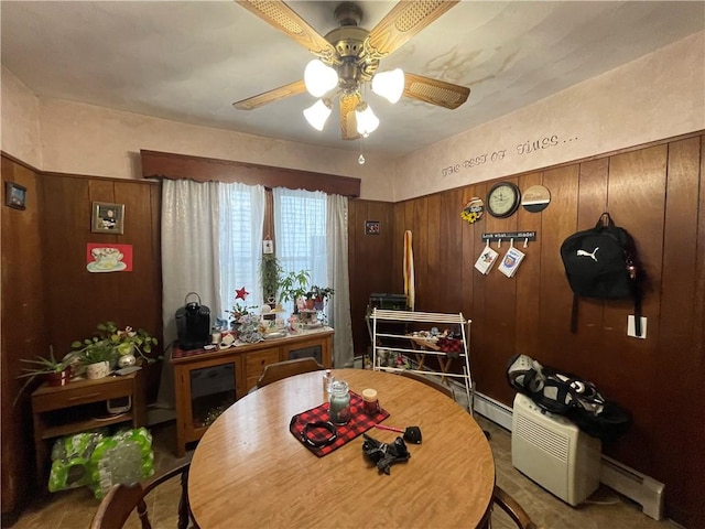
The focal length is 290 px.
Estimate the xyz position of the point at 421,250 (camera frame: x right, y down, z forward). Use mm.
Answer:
(748, -150, 3145)

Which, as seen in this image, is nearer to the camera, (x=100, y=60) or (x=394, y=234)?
(x=100, y=60)

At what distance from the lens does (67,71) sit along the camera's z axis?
1.72 meters

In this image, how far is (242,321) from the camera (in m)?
2.41

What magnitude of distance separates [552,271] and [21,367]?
343cm

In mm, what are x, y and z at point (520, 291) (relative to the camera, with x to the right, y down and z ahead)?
(1296, 208, 2232)

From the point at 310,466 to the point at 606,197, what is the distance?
2.17 meters

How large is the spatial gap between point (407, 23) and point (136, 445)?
2.59 metres

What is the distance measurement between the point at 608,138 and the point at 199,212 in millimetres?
2951

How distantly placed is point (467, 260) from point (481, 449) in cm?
179

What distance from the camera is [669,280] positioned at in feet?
5.08

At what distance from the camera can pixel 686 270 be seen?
1.49m

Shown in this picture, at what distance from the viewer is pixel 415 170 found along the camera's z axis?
10.5ft

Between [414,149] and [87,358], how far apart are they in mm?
3314

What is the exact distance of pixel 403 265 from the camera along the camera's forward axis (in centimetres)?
334

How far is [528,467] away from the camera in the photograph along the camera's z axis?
6.11 ft

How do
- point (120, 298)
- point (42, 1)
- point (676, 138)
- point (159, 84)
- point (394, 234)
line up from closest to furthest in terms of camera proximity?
1. point (42, 1)
2. point (676, 138)
3. point (159, 84)
4. point (120, 298)
5. point (394, 234)

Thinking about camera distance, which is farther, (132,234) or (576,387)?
(132,234)

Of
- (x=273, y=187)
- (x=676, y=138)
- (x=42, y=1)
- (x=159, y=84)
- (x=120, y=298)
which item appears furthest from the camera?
(x=273, y=187)

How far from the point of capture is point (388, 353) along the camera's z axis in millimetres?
3055

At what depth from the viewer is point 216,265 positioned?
2.52 metres

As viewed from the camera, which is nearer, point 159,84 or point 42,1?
point 42,1

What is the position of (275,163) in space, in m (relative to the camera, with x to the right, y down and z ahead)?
(-0.74, -0.98, 2.81)
